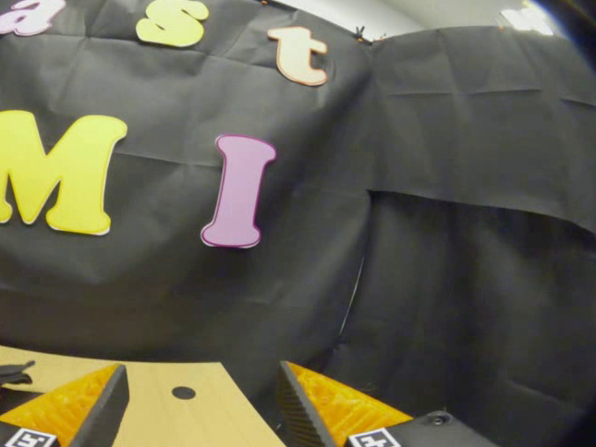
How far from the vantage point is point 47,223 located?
17.89 inches

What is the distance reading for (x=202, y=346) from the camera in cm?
69.1

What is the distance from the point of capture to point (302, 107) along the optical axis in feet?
2.538

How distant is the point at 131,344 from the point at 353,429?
69.7cm

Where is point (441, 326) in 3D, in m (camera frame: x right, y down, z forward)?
(0.424, 0.298, 0.719)

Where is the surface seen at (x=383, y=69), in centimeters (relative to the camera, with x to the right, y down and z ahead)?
(33.0, -57.2, 84.9)

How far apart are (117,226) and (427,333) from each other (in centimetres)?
85.7

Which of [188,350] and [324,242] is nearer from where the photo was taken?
[188,350]

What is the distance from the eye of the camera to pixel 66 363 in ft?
1.466

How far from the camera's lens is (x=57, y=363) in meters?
0.429

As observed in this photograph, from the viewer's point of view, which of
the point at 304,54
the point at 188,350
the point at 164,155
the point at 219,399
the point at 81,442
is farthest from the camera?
the point at 304,54

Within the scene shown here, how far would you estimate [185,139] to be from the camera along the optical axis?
61.9 cm

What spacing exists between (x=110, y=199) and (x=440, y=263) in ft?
2.764

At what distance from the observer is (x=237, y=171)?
0.682m

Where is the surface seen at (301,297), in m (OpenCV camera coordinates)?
(0.018, 0.238, 0.827)

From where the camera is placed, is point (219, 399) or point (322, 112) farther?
point (322, 112)

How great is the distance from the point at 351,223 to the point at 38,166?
83.7cm

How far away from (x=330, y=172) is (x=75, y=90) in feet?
2.313

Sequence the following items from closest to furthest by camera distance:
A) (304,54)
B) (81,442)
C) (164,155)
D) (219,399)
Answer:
1. (81,442)
2. (219,399)
3. (164,155)
4. (304,54)

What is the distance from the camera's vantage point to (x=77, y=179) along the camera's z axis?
1.594 ft

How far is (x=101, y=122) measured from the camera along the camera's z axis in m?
0.509

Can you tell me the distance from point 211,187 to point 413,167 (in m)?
0.563

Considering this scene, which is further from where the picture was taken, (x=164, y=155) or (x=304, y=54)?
(x=304, y=54)
